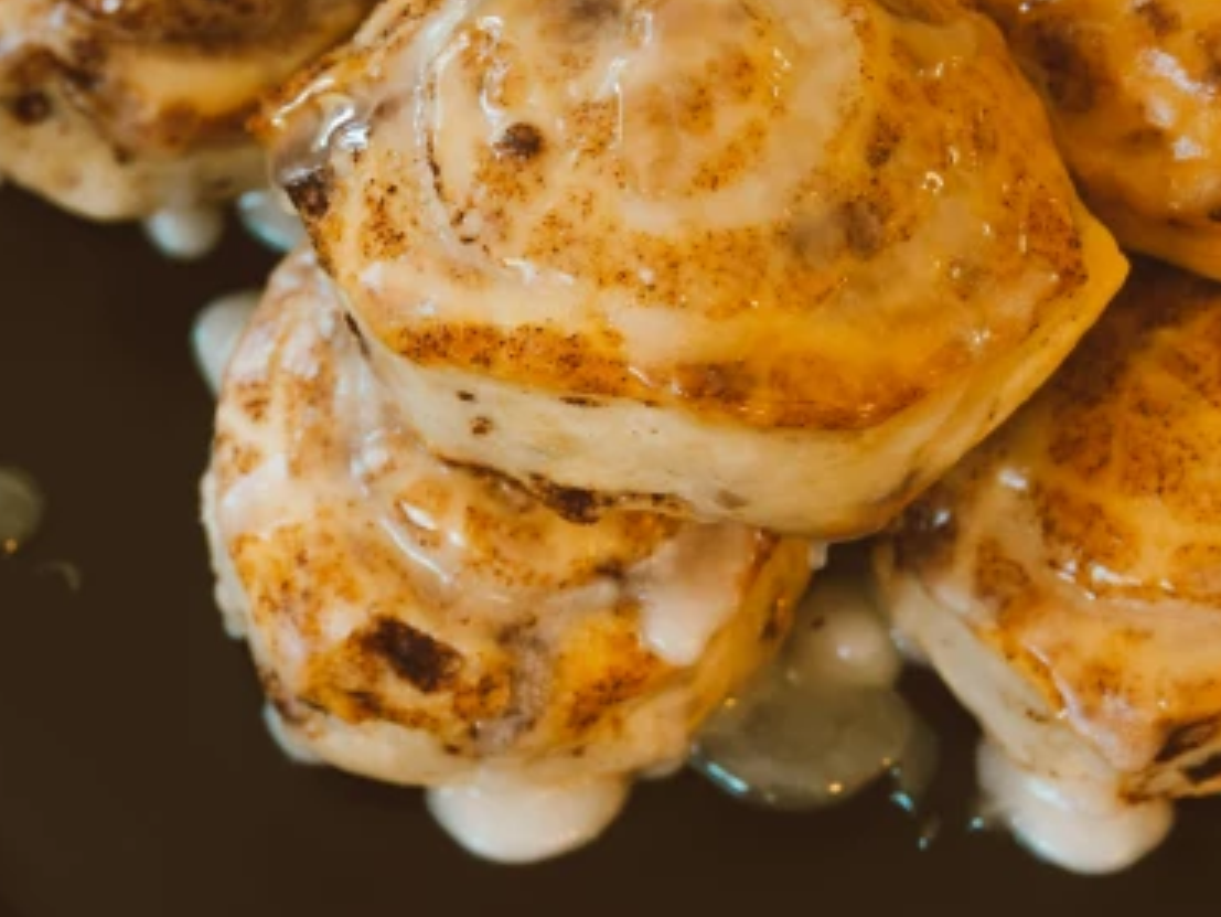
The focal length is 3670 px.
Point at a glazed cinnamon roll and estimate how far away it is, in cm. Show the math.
Location: (696, 203)
Edges: (279, 110), (1100, 302)
Span in the image = √((1100 - 279)² + (302 - 110)²) = 843 px
Physical span ≈ 8.3 cm
Depth = focal length × physical span / span in the image = 3670 × 8.3 / 843 = 36.1 cm
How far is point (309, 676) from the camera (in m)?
0.411
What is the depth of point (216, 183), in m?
0.446
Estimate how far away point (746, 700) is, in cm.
42.5
